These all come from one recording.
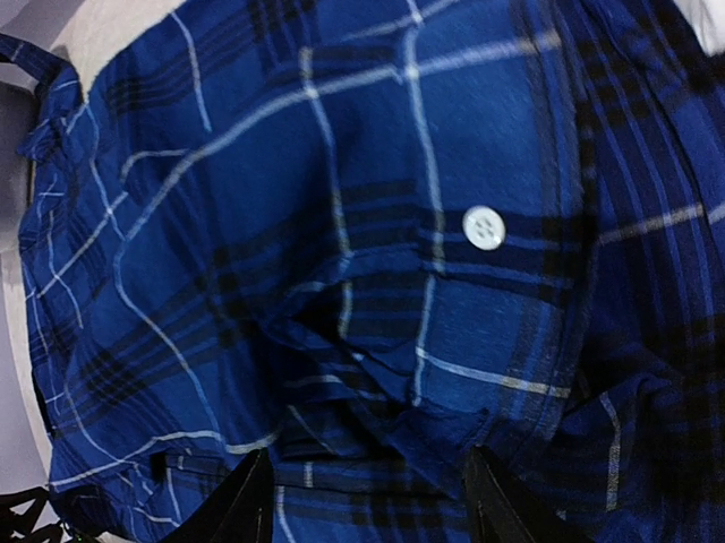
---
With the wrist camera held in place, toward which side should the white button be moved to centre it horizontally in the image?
left
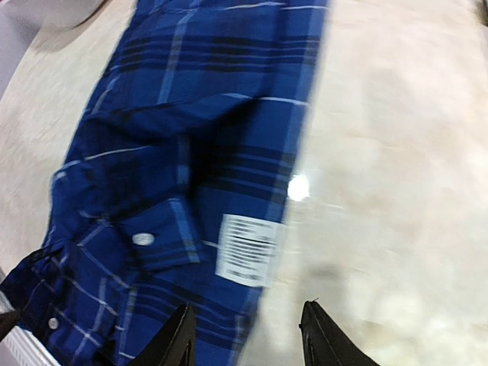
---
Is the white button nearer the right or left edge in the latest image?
left
